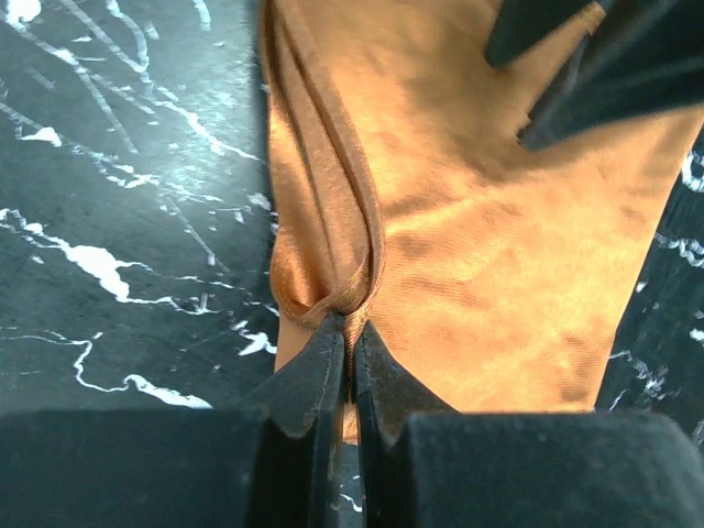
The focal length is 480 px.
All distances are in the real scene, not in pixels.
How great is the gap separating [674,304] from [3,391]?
34.2 centimetres

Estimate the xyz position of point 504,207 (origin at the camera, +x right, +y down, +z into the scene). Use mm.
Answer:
(75, -28, 234)

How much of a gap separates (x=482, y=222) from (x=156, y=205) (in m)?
0.148

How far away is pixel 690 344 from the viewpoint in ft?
0.936

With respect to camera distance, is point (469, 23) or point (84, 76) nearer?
point (84, 76)

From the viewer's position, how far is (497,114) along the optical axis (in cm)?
22.9

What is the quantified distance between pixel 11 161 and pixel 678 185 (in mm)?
329

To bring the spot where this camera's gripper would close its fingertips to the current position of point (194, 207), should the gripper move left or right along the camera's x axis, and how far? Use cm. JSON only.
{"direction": "left", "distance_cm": 6.4}

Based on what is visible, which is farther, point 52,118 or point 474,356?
point 474,356

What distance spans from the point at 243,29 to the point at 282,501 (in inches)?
7.70

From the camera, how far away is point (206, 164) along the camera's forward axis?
0.197 meters

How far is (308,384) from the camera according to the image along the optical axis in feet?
0.296

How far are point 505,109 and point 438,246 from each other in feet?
0.246

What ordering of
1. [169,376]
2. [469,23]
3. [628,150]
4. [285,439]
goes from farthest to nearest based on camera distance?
[628,150] > [469,23] > [169,376] > [285,439]

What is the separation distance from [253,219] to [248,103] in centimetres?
4.8

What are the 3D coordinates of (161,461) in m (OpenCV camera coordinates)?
(-0.013, 0.013, 0.031)

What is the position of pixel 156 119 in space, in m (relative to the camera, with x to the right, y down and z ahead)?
(-0.078, -0.058, 0.190)

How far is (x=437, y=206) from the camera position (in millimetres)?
224

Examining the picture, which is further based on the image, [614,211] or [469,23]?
[614,211]

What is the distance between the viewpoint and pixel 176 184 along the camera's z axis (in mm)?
195

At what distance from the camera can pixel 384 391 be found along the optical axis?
0.087 m

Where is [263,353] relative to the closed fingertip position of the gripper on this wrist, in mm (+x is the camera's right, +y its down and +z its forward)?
(-38, 21, 62)

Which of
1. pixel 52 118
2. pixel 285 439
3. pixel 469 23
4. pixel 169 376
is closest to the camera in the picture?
pixel 285 439

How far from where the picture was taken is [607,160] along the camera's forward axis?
24.6 cm

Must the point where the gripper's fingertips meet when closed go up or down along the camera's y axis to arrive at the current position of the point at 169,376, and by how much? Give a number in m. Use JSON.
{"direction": "down", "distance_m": 0.029}

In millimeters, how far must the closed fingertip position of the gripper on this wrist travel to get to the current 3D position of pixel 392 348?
80

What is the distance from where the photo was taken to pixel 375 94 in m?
0.214
